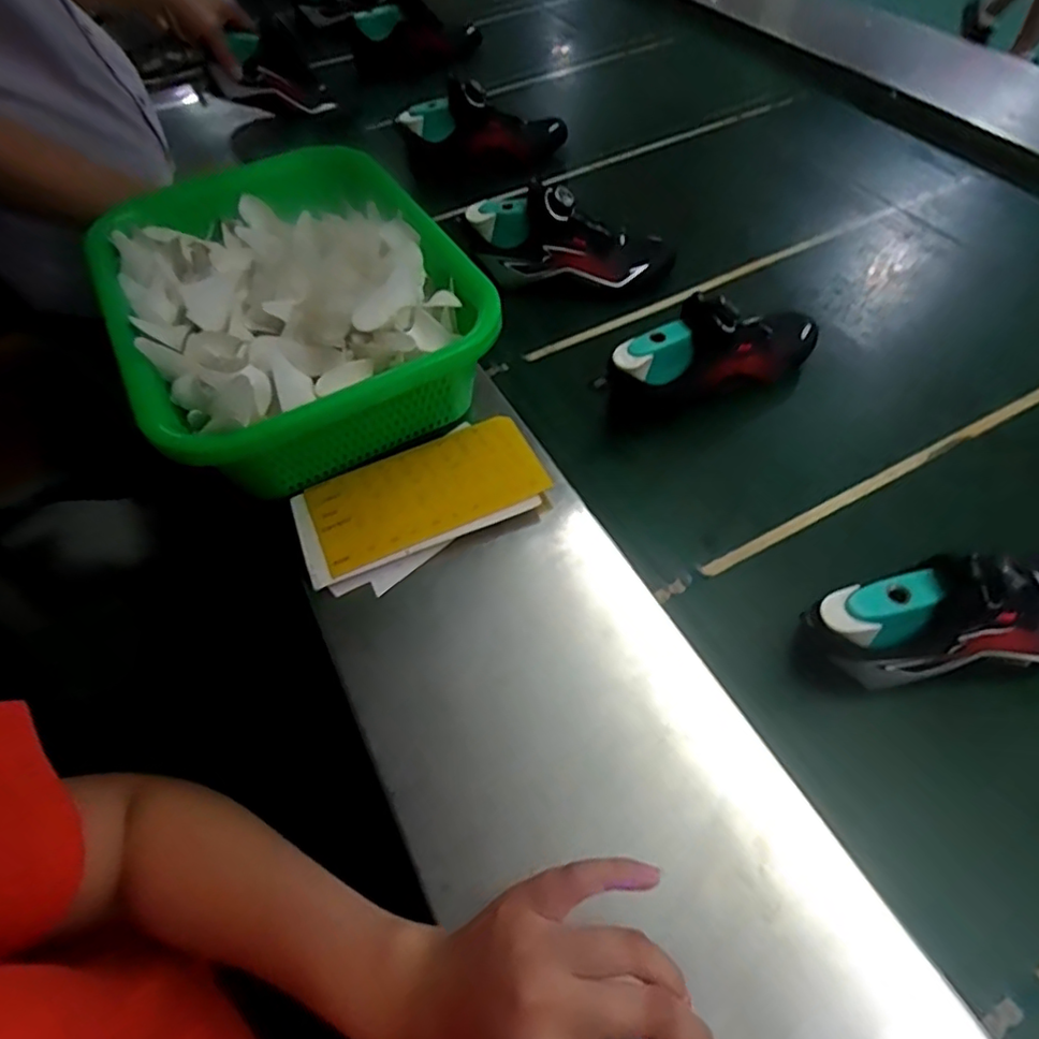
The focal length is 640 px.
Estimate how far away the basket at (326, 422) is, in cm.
61.3
